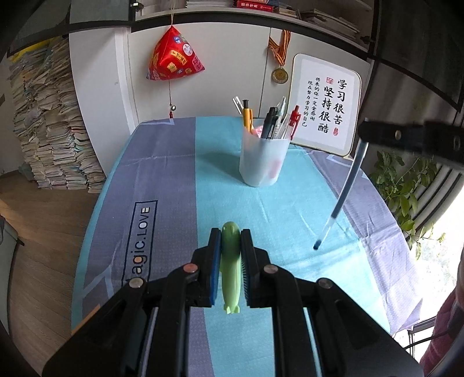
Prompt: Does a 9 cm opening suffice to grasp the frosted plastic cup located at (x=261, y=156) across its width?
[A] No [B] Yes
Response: B

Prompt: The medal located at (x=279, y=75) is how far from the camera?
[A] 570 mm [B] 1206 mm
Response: A

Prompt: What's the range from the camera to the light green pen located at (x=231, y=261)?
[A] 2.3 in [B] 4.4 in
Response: B

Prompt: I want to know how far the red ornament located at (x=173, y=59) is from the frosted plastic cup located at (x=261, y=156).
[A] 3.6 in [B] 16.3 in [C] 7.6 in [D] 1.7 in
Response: B

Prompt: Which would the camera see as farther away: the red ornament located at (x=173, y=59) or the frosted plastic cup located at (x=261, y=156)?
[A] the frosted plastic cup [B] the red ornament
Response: B

